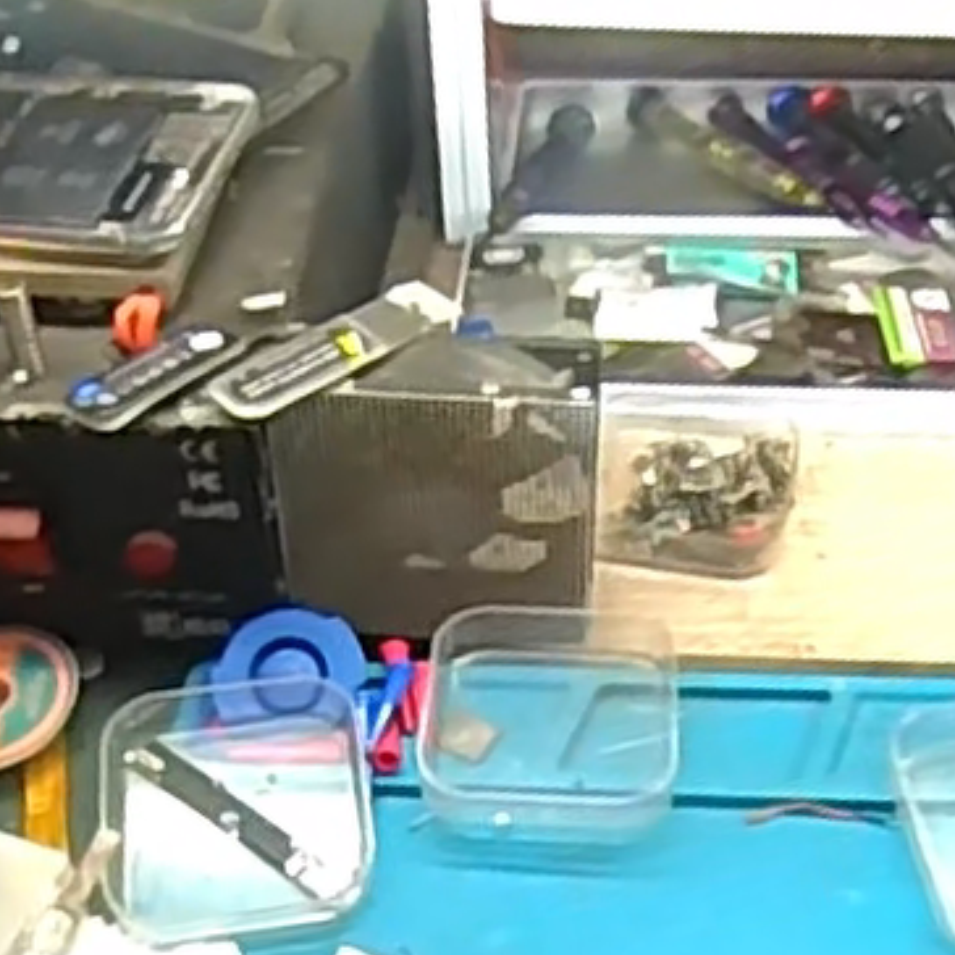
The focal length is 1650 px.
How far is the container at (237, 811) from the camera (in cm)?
39.9
